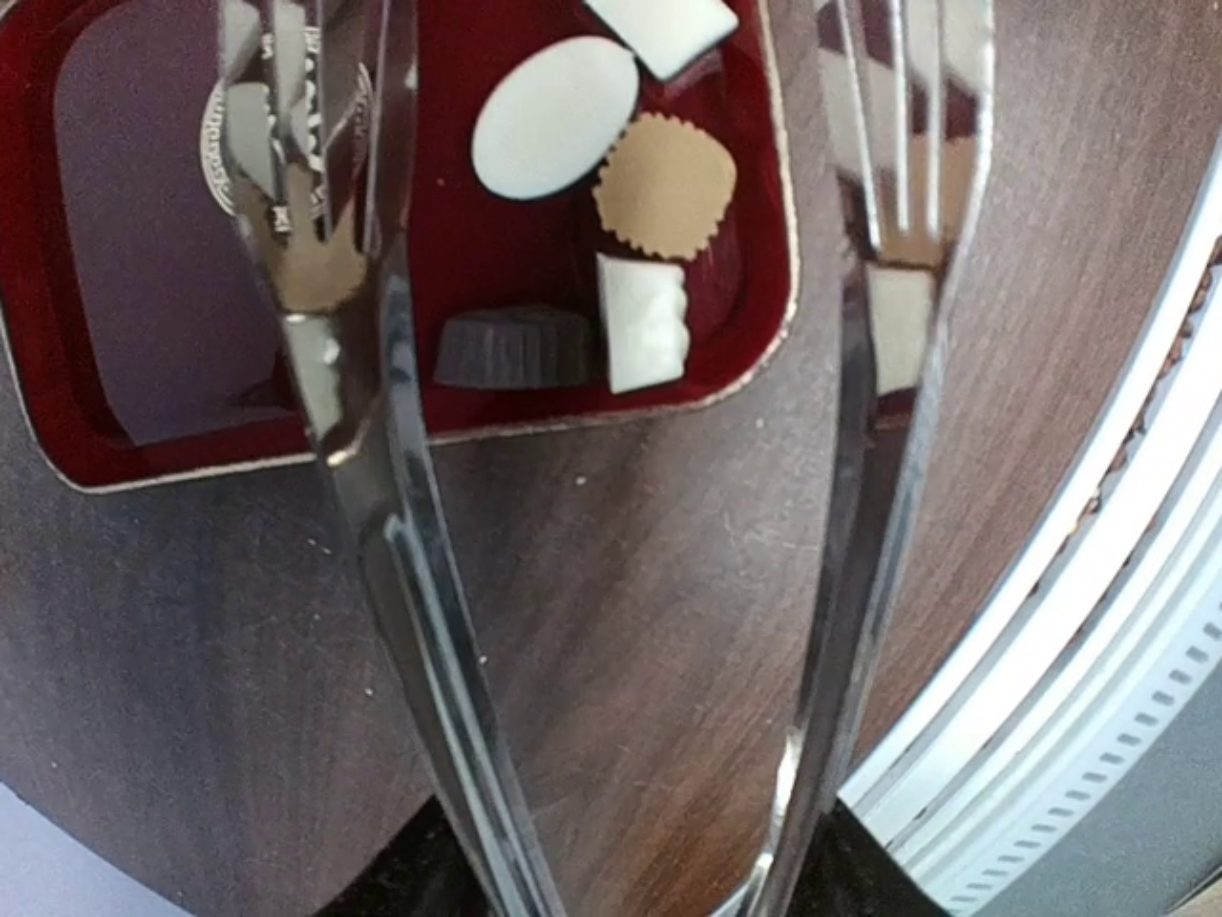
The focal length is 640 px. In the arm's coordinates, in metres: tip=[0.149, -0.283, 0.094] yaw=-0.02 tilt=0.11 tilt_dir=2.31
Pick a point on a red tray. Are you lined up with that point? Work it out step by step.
Red tray: pixel (142, 333)
Where the gripper would land: (659, 565)
Error right in the image: about -0.159 m
Error up in the image: about 0.071 m
Image right, in the arm's axes = (cos(yaw), sin(yaw)) = (cos(-0.02), sin(-0.02)) = (1.000, -0.020)
Image up, in the arm's axes = (-sin(yaw), cos(yaw)) = (0.020, 1.000)
Move = error right * image right + error up * image up = -0.159 * (1.000, -0.020) + 0.071 * (0.020, 1.000) = (-0.158, 0.074) m
Target = tip + move = (0.149, -0.283) + (-0.158, 0.074) = (-0.009, -0.209) m
Length of the move = sqrt((-0.158)^2 + 0.074^2) = 0.174 m
Lined up (within 0.02 m)? 0.174 >= 0.02, so no
